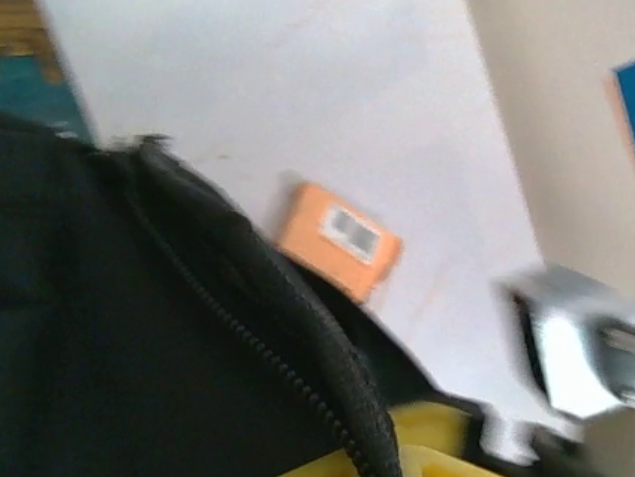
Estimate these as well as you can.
- camera range to the spot at pixel <441, 72>: 66.0 centimetres
- camera range to the spot at pixel <334, 75>: 55.3 centimetres
- distance the spot at pixel <476, 360> to the spot at pixel <604, 36>: 40.9 centimetres
- camera range to the spot at pixel <625, 185>: 68.1 centimetres
- measured depth of the spot at pixel <321, 476>: 7.9 centimetres
- far object the spot at pixel <5, 98> vs the spot at pixel <476, 360>: the spot at pixel <476, 360>
- distance from camera to the spot at pixel <604, 36>: 66.5 centimetres
